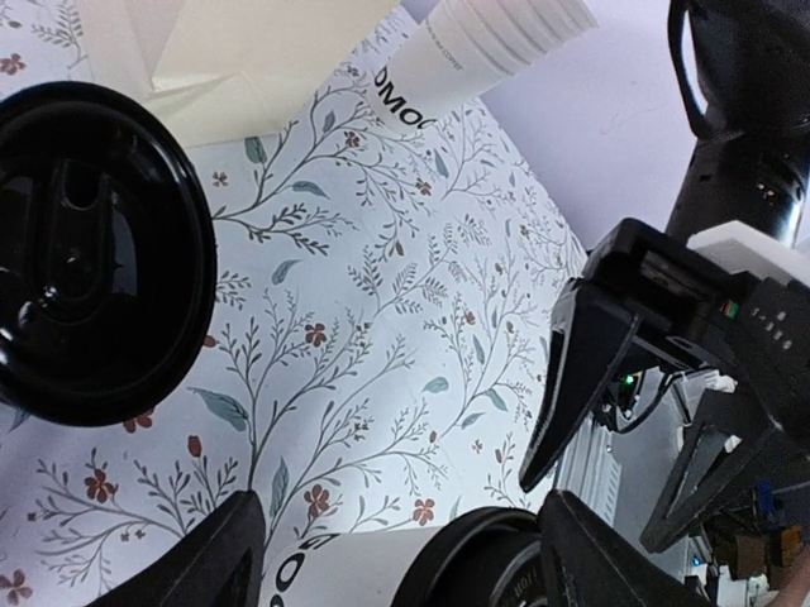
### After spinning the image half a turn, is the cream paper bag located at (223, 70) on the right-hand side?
Yes.

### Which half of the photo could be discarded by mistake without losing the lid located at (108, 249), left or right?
Right.

